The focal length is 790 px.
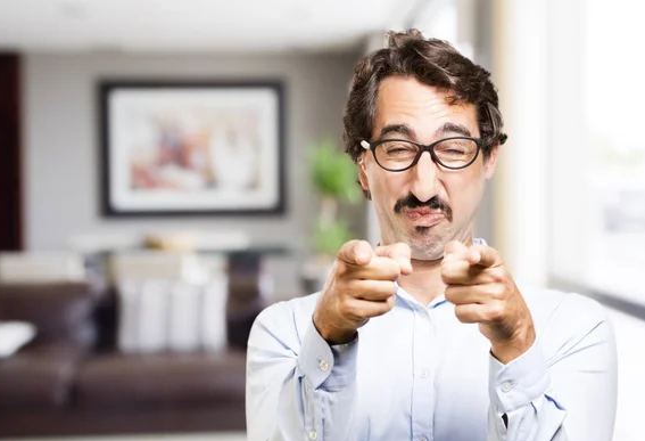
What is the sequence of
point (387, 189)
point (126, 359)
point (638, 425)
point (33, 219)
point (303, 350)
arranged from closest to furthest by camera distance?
point (303, 350) → point (387, 189) → point (638, 425) → point (126, 359) → point (33, 219)

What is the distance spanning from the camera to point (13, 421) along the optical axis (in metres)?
4.07

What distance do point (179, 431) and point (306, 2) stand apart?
3841mm

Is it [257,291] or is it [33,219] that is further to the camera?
[33,219]

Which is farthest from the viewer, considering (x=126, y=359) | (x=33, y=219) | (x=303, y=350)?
(x=33, y=219)

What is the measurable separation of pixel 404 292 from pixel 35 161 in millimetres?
8204

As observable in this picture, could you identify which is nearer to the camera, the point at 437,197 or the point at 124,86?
the point at 437,197

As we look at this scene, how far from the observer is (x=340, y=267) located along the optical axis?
2.84ft

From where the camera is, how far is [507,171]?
346 cm

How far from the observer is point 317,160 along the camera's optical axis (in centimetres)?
808

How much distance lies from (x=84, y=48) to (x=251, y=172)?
221 cm

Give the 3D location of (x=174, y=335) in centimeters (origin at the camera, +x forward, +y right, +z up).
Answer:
(455, -85, -66)

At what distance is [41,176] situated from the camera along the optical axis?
28.6 ft

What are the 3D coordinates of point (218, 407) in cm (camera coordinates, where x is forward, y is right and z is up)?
(412, -54, -97)

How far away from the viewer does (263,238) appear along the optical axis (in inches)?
347

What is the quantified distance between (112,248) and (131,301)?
13.5 feet

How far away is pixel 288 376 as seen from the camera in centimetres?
102

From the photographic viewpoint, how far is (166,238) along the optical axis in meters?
7.49

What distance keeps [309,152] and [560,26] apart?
533 cm

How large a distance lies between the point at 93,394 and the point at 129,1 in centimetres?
358

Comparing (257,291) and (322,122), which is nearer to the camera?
(257,291)

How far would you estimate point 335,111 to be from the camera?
887cm

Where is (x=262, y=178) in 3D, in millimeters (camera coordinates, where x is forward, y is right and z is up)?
(8824, -670, 468)
